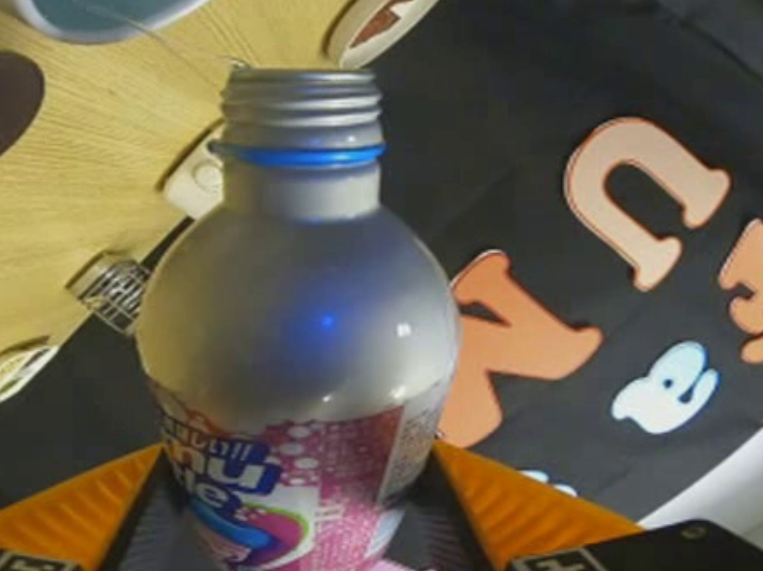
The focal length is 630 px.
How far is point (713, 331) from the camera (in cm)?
72.3
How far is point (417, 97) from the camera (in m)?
0.777
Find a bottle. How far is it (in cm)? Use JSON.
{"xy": [301, 314], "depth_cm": 9.5}
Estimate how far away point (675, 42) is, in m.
0.713
